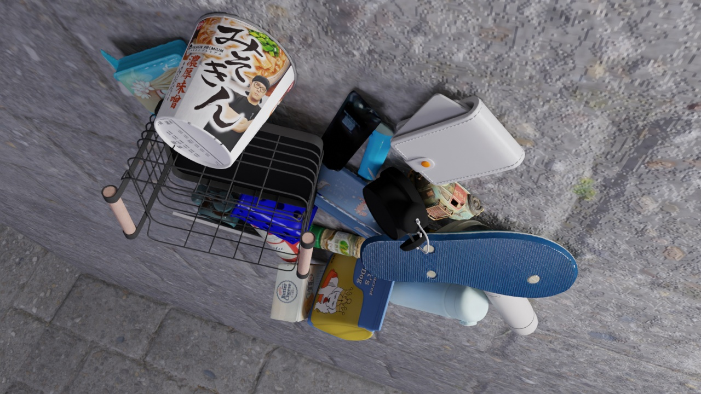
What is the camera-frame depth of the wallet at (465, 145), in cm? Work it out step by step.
Edge pixels: (435, 94), (503, 171)
True size across the view ≈ 10.7 cm
Size in pixels = √((503 - 435)² + (171 - 94)²) = 103 px
Focal length ≈ 500 px
Distance from the camera = focal length · true size / size in pixels = 500 · 10.7 / 103 = 51.9 cm
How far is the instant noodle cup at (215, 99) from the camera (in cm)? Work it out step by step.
Edge pixels: (258, 27), (192, 160)
True size across the view ≈ 15.8 cm
Size in pixels = √((258 - 192)² + (160 - 27)²) = 148 px
Distance from the camera = focal length · true size / size in pixels = 500 · 15.8 / 148 = 53.4 cm
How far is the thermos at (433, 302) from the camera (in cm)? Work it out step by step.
Edge pixels: (393, 284), (487, 311)
True size across the view ≈ 17.2 cm
Size in pixels = √((487 - 393)² + (311 - 284)²) = 98 px
Distance from the camera = focal length · true size / size in pixels = 500 · 17.2 / 98 = 87.8 cm
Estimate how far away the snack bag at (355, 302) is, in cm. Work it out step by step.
Edge pixels: (360, 259), (334, 336)
True size across the view ≈ 14.7 cm
Size in pixels = √((360 - 334)² + (336 - 259)²) = 81 px
Distance from the camera = focal length · true size / size in pixels = 500 · 14.7 / 81 = 90.7 cm
